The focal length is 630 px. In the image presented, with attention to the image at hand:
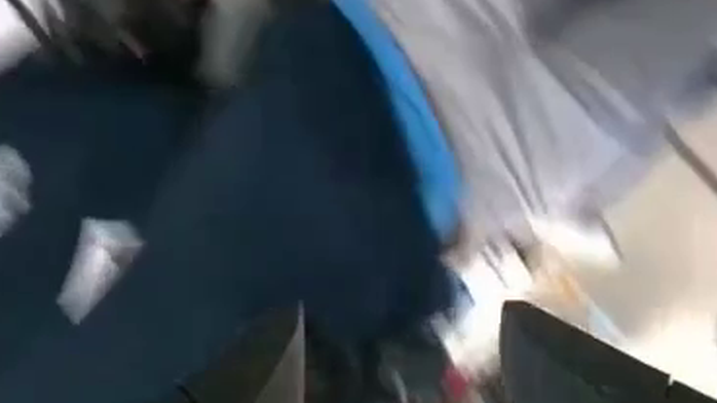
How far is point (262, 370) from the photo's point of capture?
7.7cm

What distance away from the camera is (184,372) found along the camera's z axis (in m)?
0.484

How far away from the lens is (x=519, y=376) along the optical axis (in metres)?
0.095

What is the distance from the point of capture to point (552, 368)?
8.3cm
